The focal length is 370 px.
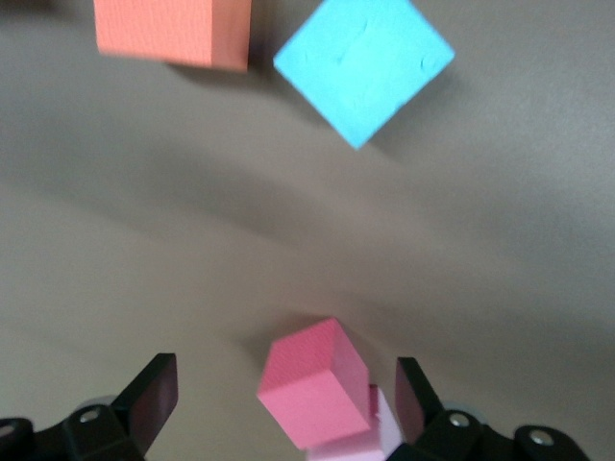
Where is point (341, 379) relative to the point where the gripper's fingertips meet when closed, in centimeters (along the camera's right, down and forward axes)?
(3.2, 3.7, 9.0)

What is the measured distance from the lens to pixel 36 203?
29.3 cm

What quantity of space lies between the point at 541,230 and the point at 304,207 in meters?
0.16

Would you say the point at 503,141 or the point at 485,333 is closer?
the point at 503,141

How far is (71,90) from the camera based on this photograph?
0.838 ft

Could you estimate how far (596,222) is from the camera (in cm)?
24.5

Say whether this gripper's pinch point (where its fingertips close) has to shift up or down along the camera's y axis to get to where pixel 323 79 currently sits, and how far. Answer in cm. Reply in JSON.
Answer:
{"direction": "up", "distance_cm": 13.7}

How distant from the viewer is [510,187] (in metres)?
0.24

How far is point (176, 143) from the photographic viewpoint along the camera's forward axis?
0.856 feet

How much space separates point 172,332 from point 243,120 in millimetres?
196

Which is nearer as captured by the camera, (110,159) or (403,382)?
(403,382)

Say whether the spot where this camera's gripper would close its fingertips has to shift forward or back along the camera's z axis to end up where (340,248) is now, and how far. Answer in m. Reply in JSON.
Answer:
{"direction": "forward", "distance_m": 0.112}

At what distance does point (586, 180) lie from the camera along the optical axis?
0.24 m

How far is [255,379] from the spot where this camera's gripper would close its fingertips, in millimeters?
188

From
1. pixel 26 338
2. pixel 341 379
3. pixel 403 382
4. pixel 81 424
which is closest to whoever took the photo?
pixel 81 424

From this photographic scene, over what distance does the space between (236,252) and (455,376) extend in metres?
0.21

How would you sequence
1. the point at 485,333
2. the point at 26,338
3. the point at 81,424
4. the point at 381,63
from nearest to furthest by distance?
the point at 81,424
the point at 381,63
the point at 485,333
the point at 26,338

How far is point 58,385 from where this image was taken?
1.214 feet

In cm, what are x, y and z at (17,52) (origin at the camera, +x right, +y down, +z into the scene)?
(-19.8, -12.3, 25.0)

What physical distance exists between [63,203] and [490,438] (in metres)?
0.32

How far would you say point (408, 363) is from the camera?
14.2 cm

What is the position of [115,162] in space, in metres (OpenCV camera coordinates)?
(-0.143, -0.053, 0.272)

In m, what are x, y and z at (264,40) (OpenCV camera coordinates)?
(-0.028, -0.120, 0.229)

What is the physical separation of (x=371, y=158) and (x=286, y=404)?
0.18 meters

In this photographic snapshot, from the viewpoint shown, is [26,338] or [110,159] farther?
[26,338]

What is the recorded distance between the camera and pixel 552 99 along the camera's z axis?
0.22 m

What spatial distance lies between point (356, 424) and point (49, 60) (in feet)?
1.07
